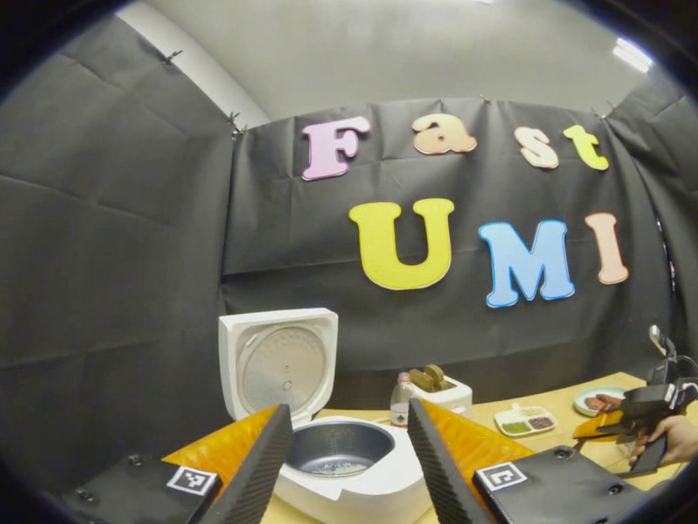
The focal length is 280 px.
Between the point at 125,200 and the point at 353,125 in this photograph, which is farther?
the point at 353,125

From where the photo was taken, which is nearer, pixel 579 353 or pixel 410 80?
pixel 579 353

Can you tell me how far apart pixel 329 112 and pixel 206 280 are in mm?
1051

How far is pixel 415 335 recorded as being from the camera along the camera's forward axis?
0.893 meters

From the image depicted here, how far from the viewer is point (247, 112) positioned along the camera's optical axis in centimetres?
230.2

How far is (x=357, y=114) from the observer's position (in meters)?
1.155

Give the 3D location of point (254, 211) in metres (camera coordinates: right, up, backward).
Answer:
(-0.401, 0.249, -1.116)

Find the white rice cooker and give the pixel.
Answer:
(355, 497)

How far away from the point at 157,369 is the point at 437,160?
4.256 feet

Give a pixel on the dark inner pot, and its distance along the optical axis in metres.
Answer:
(339,445), 0.507 metres

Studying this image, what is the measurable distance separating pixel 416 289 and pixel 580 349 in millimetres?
734

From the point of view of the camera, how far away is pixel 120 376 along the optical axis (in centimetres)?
49.7

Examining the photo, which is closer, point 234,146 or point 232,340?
point 232,340

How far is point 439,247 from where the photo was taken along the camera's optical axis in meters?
0.929

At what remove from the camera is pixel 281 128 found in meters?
1.229

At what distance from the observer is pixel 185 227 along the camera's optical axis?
893mm

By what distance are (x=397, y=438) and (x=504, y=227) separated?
86.3cm

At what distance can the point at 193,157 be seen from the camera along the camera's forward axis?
0.953 meters

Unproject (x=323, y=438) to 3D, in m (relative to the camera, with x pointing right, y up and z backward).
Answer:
(-0.058, -0.450, -0.506)
